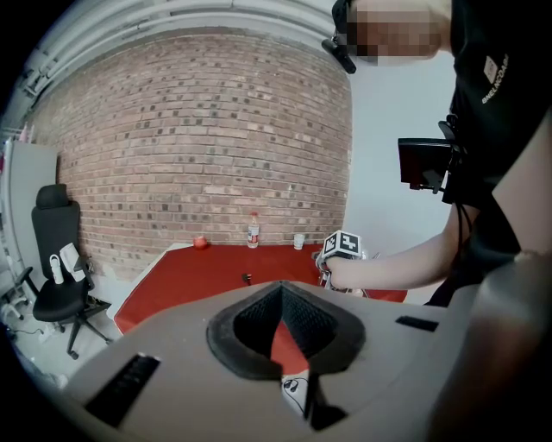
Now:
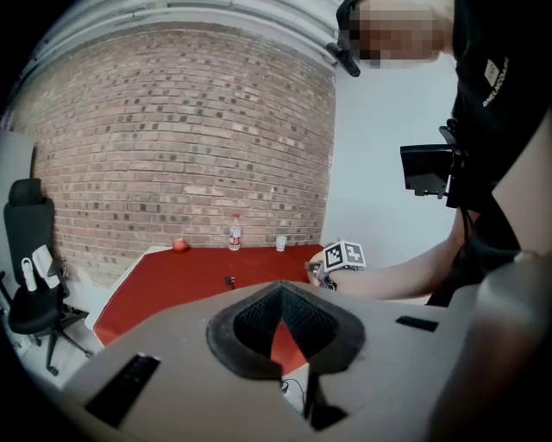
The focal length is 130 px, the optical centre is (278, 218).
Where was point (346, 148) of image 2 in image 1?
[365, 142]
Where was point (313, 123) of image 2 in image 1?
[329, 118]
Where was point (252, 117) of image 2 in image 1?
[266, 116]
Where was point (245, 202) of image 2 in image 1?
[263, 200]
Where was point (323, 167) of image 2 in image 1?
[341, 162]
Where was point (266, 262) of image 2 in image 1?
[283, 259]
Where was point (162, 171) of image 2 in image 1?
[182, 173]
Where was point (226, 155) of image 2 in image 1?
[243, 155]
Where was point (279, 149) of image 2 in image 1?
[296, 146]
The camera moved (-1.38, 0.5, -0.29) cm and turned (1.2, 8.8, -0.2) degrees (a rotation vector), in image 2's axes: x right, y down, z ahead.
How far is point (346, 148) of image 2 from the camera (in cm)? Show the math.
In image 1: (365, 142)
Lens distortion: too large to triangulate
Estimated depth ≈ 91.1 cm
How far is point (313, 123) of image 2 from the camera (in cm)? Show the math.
In image 1: (329, 118)
Lens distortion: too large to triangulate
Estimated depth ≈ 89.1 cm
